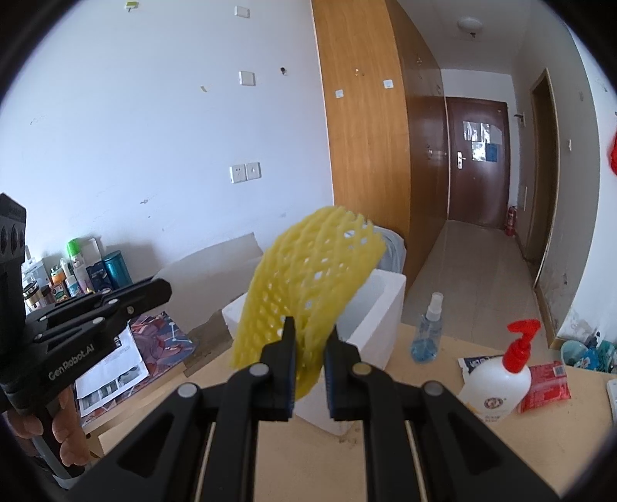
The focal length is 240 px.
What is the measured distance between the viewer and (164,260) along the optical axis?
0.860 metres

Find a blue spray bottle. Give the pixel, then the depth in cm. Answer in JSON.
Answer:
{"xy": [427, 332], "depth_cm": 32.1}

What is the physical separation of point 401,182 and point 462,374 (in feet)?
4.313

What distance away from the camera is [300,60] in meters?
1.131

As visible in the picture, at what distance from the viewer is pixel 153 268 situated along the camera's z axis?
0.826 meters

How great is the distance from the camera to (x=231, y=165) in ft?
3.331

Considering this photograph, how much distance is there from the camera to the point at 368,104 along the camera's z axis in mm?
1244

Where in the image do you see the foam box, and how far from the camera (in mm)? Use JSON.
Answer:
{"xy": [381, 309], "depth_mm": 244}

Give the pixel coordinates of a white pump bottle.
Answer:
[497,382]

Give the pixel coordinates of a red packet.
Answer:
(543, 382)

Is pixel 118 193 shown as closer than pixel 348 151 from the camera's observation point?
Yes

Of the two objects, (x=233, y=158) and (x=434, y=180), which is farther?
(x=434, y=180)

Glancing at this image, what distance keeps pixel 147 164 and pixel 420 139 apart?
1695 mm

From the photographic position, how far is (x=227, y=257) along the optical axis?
0.163 m

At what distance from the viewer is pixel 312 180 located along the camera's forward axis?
1.498 metres

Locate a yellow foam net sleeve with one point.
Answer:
(316, 270)

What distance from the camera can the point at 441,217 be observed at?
2696mm

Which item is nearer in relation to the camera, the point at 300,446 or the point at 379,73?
the point at 300,446

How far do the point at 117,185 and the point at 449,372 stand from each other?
110.9cm

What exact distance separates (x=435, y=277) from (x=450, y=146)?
2.372 meters

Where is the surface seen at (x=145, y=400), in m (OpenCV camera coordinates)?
(-0.317, 0.266, 0.318)

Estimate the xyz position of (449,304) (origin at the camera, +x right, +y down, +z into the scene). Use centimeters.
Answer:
(106.2, 31.7, 154.7)
